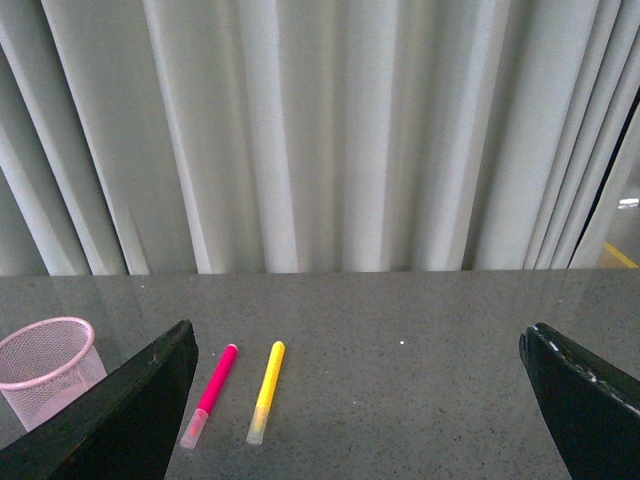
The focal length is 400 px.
Query: Where does the pink pen seen at [210, 392] sit relative to the end effector, in its frame, along all three axes? Roughly is fine.
Result: 5 inches to the left, then 11 inches down, then 9 inches forward
Query: from the fingertips, is the cup seen at [45, 364] under 34 inches away
Reply YES or NO.
Result: YES
